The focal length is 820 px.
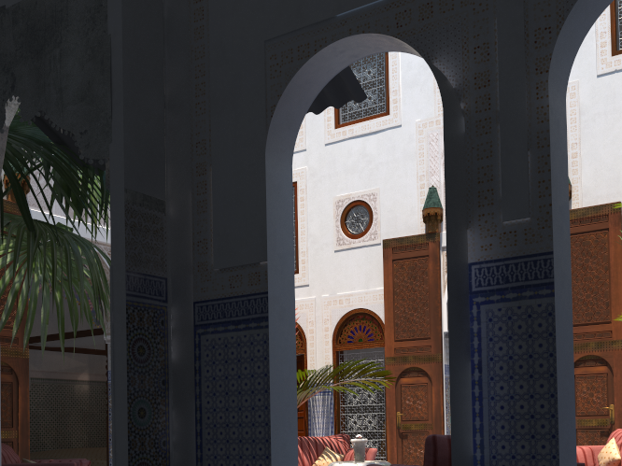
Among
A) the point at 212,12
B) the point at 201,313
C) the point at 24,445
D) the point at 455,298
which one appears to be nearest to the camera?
the point at 455,298

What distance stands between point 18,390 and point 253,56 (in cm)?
422

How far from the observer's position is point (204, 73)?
129 inches

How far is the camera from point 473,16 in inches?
104

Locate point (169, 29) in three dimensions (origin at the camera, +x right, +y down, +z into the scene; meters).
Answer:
(-0.54, -0.77, 3.44)

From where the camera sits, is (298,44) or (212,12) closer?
(298,44)

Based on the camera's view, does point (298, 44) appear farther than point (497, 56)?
Yes

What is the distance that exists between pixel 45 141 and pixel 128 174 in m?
1.59

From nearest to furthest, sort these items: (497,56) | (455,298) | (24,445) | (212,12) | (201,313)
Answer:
(455,298) < (497,56) < (201,313) < (212,12) < (24,445)

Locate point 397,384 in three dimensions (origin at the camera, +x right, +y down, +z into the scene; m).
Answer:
(0.82, 1.41, 7.62)

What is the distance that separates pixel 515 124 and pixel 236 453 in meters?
1.44

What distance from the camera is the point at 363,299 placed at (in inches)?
320

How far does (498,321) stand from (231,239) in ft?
3.57

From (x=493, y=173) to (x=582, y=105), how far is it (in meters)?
5.14

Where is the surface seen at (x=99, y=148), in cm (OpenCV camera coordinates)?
(-76, -29, 311)

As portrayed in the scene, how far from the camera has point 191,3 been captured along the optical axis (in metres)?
3.37

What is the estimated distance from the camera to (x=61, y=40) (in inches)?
130

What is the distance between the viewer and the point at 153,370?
306 centimetres

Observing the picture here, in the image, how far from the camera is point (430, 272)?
302 inches

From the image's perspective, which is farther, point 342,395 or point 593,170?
point 342,395

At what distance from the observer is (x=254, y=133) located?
3062 mm

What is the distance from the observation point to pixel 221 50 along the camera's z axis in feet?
10.6

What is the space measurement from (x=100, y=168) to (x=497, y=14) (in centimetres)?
268
